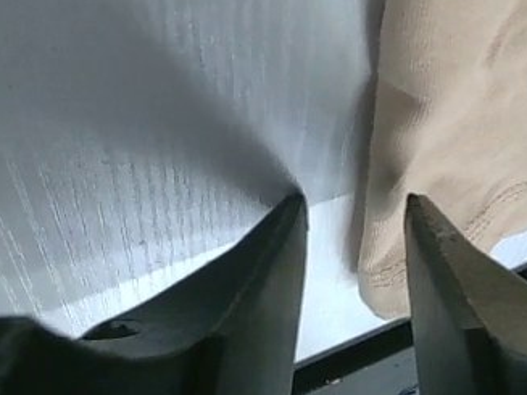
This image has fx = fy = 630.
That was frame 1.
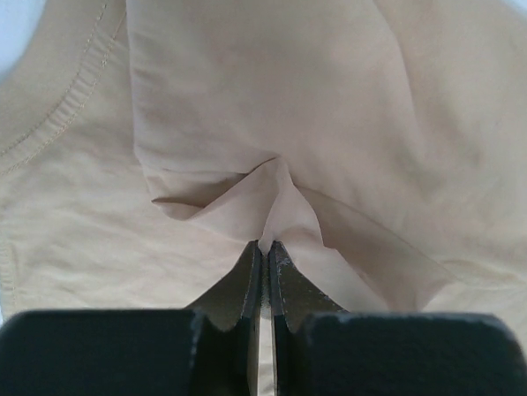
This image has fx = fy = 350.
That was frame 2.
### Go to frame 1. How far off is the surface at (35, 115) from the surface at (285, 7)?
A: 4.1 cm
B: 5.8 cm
A

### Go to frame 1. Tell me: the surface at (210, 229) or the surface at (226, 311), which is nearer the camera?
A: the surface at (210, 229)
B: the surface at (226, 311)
B

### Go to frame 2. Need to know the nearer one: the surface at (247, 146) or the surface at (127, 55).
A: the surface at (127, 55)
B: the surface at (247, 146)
A

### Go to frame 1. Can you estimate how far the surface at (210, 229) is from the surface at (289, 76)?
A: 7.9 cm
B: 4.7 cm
B

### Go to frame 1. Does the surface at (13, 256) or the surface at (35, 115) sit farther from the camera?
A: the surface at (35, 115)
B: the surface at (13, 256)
B

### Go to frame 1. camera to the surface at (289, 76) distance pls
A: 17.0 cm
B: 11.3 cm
B

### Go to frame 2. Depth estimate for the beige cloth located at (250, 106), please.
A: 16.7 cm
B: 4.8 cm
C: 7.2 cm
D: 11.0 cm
A

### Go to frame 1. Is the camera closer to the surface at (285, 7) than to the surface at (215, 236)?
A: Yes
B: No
A

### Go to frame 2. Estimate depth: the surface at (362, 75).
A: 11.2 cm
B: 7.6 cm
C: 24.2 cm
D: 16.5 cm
D

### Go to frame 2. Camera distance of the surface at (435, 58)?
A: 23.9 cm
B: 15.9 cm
B

